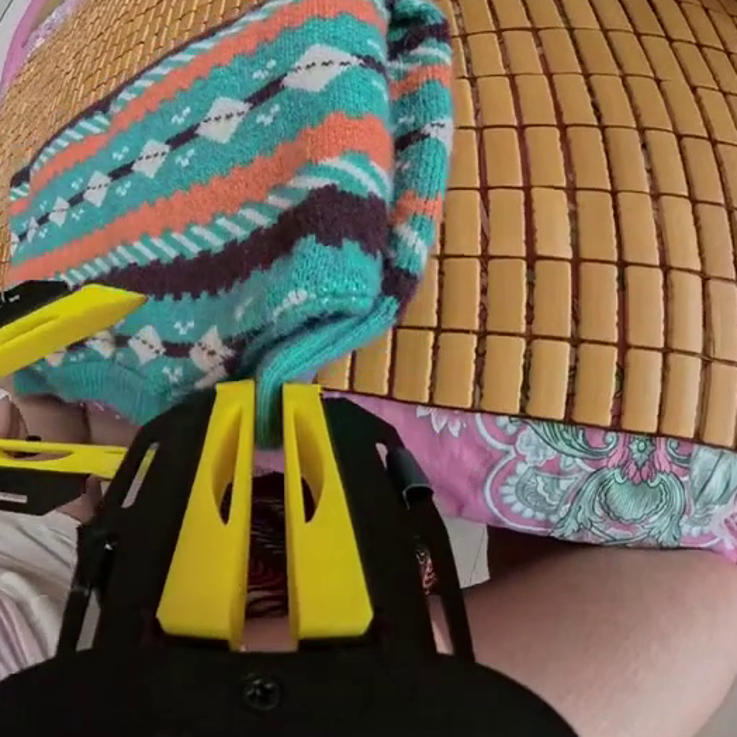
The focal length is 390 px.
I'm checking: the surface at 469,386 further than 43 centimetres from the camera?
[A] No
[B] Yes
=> A
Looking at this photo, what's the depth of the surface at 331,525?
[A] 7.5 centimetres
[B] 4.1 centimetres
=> A
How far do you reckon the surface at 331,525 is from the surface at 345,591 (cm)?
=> 1.5 centimetres
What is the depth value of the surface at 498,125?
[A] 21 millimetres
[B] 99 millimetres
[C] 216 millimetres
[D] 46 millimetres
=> C
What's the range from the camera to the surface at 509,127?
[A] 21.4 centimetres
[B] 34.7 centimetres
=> A
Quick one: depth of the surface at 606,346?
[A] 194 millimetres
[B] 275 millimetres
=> A
